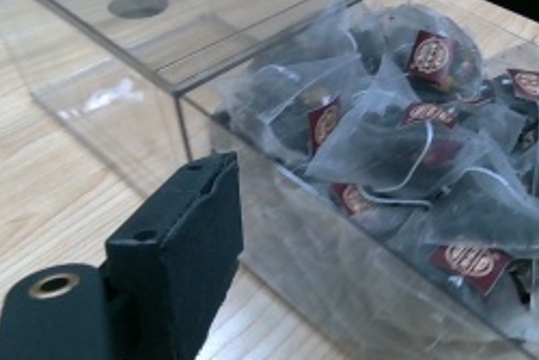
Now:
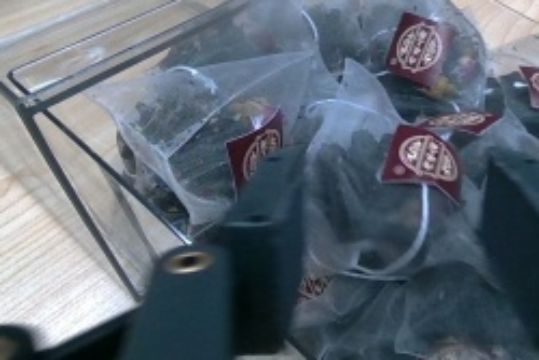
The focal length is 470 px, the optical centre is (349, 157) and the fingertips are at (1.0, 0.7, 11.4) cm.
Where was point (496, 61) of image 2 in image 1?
[490, 66]
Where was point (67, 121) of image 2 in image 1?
[197, 103]
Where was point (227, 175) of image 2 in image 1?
[305, 137]
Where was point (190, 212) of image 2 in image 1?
[285, 158]
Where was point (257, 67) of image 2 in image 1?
[322, 65]
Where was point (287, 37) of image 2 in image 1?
[336, 48]
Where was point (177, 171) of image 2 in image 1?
[275, 132]
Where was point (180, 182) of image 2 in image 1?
[277, 139]
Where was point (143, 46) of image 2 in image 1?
[240, 55]
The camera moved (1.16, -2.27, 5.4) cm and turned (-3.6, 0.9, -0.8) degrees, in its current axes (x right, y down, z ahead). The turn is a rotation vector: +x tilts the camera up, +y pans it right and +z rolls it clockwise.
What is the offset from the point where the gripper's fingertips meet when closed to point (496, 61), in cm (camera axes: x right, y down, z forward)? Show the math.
Match in image 1: (490, 66)
Lens distortion: small
With the camera's turn undone = (490, 66) rotated by (3.6, -0.9, 0.8) degrees = (485, 37)
Shift in y = 37 - 61 = -24 px
Pixels from centre = 37 - 157 = -120 px
Depth = (focal length * move down - pixels from centre * move ahead) / shift = (470 * (-2.27) - (-120) * 5.4) / (-24) = (-1066.9 - (-648)) / (-24) = -418.9 / (-24) = 17.5 cm
Right of the camera = (x - centre x) * depth / focal length = (496 - 349) * 17.5 / 470 = 5.5 cm
Down from the camera = (y - centre y) * depth / focal length = (61 - 157) * 17.5 / 470 = -3.6 cm
From the fingertips = (right, down, depth) - fingertips = (5.5, -3.6, 17.5) - (1.0, 0.7, 11.4) = (4.5, -4.3, 6.1) cm
Is that point where the fingertips would close? no
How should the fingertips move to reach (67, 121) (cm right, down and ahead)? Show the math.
Match in image 1: (197, 103)
Lens distortion: small
With the camera's turn undone = (197, 103) rotated by (3.6, -0.9, 0.8) degrees = (188, 70)
Shift in x = 188 - 67 = 121 px
Pixels from centre = 188 - 349 = -161 px
Depth = (focal length * move right - pixels from centre * move ahead) / shift = (470 * 1.16 - (-161) * 5.4) / 121 = (545.2 - (-869.4)) / 121 = 1414.6 / 121 = 11.7 cm
Right of the camera = (x - centre x) * depth / focal length = (67 - 349) * 11.7 / 470 = -7.0 cm
Down from the camera = (y - centre y) * depth / focal length = (121 - 157) * 11.7 / 470 = -0.9 cm
From the fingertips = (right, down, depth) - fingertips = (-7.0, -0.9, 11.7) - (1.0, 0.7, 11.4) = (-8.0, -1.6, 0.3) cm
Is that point where the fingertips would close? no
